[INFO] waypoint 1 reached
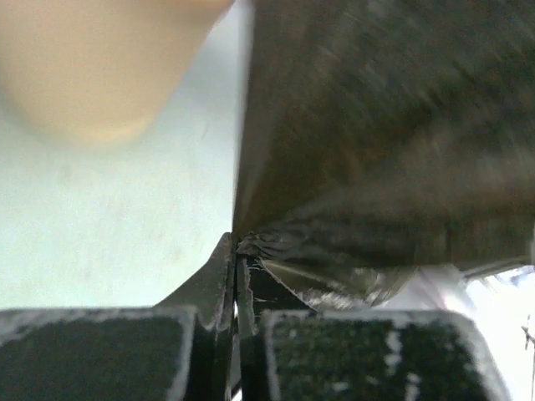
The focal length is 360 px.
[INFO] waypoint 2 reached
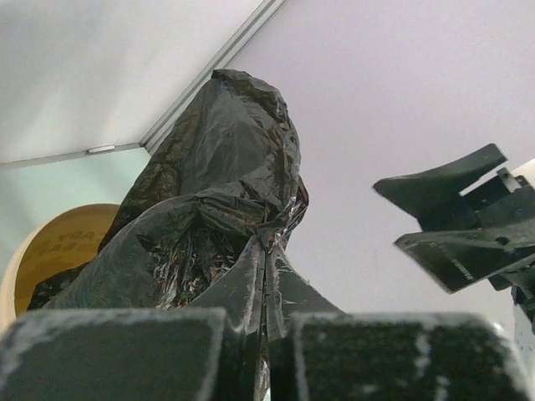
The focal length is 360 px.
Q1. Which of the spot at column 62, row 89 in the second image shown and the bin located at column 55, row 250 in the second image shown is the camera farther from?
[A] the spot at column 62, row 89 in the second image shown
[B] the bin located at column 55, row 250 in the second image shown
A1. [A] the spot at column 62, row 89 in the second image shown

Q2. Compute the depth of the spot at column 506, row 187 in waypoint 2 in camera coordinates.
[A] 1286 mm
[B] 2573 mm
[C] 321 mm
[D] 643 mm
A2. [C] 321 mm

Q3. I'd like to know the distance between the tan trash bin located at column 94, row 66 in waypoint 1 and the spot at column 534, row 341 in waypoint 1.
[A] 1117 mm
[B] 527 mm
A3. [A] 1117 mm

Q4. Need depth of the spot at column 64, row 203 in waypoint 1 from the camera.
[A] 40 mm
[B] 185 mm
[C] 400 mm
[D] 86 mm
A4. [C] 400 mm

